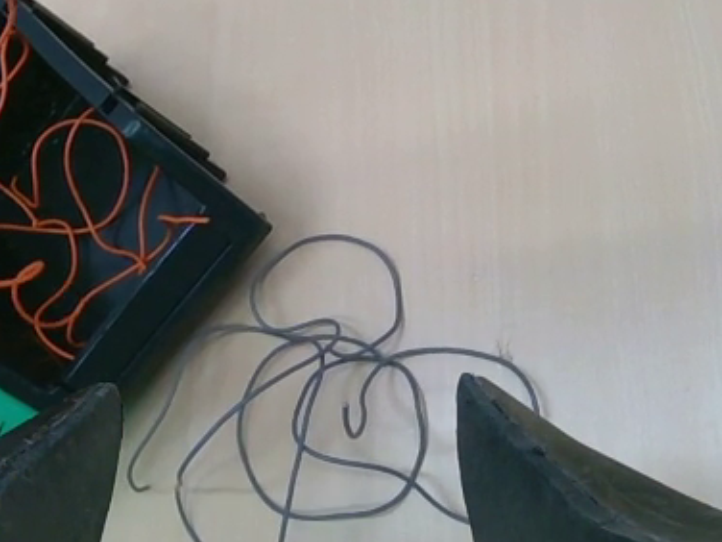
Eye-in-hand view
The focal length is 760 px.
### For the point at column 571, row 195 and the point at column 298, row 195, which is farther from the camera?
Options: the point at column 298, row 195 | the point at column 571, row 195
the point at column 298, row 195

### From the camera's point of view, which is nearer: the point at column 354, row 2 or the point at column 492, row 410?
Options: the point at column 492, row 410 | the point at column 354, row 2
the point at column 492, row 410

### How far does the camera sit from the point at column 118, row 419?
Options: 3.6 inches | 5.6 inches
5.6 inches

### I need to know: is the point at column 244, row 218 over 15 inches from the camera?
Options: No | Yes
No

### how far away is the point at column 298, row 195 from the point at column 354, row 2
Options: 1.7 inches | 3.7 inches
3.7 inches

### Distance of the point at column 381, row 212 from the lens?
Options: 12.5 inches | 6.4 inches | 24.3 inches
12.5 inches

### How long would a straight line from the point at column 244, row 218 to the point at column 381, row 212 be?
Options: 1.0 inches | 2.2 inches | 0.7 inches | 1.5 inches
2.2 inches

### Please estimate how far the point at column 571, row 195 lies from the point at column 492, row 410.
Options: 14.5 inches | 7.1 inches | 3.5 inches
7.1 inches

